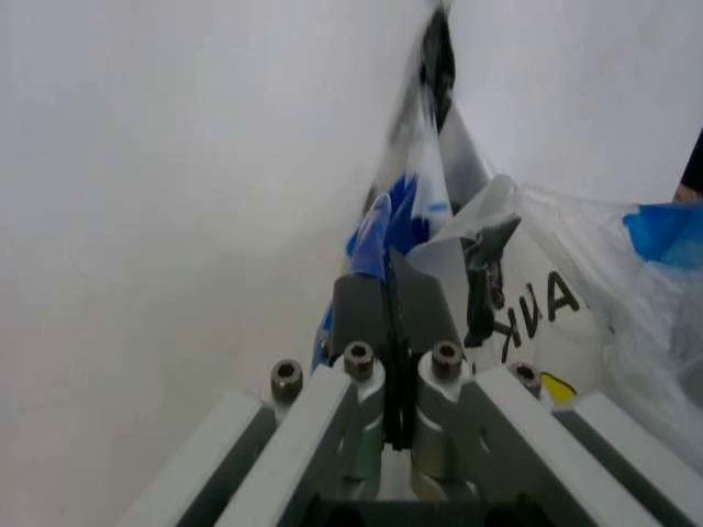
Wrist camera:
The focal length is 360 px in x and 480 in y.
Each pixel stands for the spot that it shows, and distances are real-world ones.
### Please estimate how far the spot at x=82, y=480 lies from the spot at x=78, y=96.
Around 387 millimetres.

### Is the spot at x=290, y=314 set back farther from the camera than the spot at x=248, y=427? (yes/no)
Yes.

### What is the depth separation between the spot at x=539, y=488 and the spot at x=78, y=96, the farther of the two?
Around 269 millimetres.

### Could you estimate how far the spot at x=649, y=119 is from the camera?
Around 539 millimetres.

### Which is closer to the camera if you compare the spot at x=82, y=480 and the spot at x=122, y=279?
The spot at x=122, y=279.

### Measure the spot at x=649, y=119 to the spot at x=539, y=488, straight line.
Around 670 millimetres.

